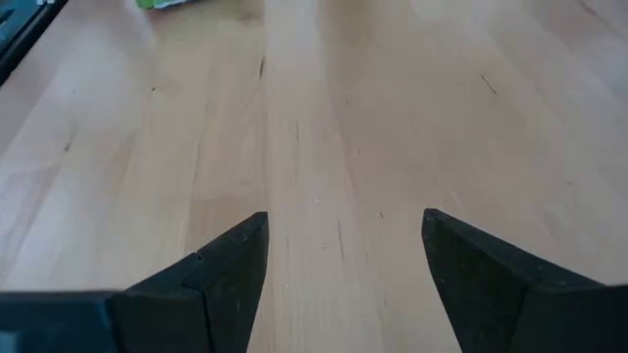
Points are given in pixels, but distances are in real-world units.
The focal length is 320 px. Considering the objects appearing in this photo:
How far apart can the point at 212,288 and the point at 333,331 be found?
9.2 centimetres

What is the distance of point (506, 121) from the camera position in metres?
0.205

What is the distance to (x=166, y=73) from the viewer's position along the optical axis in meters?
0.266

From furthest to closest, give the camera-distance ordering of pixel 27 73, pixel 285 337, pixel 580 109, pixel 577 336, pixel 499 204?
pixel 27 73 > pixel 580 109 > pixel 499 204 > pixel 285 337 > pixel 577 336

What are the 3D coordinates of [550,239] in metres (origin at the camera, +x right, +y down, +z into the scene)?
(0.116, 0.031, 0.156)

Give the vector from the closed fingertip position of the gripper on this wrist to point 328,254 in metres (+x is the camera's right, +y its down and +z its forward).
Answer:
(-0.003, 0.021, 0.052)

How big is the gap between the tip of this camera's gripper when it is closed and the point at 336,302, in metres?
0.054

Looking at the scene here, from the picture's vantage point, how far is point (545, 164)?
0.183m

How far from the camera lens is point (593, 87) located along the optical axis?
0.218 metres

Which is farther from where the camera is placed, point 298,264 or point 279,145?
point 279,145

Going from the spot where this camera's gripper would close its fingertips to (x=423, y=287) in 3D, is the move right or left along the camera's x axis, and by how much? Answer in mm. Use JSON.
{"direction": "right", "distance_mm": 40}

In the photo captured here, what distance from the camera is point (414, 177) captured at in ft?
0.605

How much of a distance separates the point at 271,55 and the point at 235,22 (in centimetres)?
7.3

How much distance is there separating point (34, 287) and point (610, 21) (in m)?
0.438

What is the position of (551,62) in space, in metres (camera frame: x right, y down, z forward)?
(0.177, -0.085, 0.237)

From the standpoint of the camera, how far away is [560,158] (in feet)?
0.605

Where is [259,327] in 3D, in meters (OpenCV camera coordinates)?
(-0.024, 0.068, 0.142)

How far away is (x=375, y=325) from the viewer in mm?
140

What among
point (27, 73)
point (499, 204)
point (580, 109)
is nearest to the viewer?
point (499, 204)

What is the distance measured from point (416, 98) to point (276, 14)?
0.568 ft

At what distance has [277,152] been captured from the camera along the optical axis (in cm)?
20.4

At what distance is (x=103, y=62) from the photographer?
284 millimetres

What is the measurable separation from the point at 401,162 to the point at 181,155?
14.0 cm

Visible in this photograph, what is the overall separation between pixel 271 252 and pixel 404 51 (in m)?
0.194

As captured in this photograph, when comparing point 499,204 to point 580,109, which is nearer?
point 499,204

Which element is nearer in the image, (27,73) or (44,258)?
(44,258)

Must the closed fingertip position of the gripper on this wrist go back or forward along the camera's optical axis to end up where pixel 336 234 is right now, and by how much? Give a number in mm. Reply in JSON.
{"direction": "forward", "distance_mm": 58}
